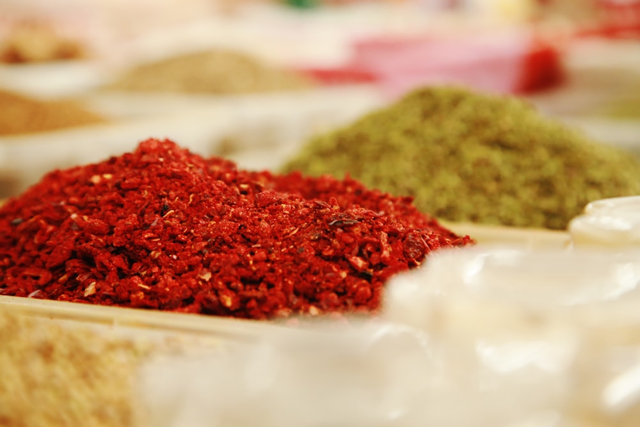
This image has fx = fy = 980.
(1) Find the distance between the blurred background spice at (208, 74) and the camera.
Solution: Close to 1.412 metres.
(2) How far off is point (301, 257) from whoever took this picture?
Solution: It's about 0.754 metres away.
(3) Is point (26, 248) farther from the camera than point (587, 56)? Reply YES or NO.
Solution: NO.
